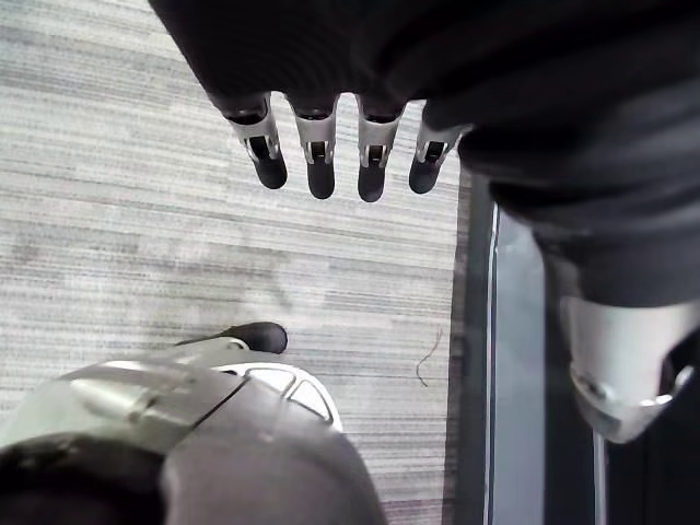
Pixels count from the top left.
Of the surface at (340, 211) and the surface at (629, 433), the camera is closer to the surface at (629, 433).
The surface at (302, 451) is at a depth of 14.8cm.
In the real scene, the surface at (147, 351) and the surface at (615, 438) are separated by 60.5cm, point to point.
Measured from the camera, the surface at (176, 268) is 55.4cm away.
The surface at (615, 438) is at a depth of 10.9cm.
The direct distance between the surface at (340, 211) and the surface at (302, 451) works out to 52.3cm.
Comparing the surface at (147, 351) and the surface at (615, 303), the smaller distance from the camera belongs to the surface at (615, 303).
In the real scene, the surface at (615, 303) and the surface at (176, 268) are separated by 60.0cm, point to point.
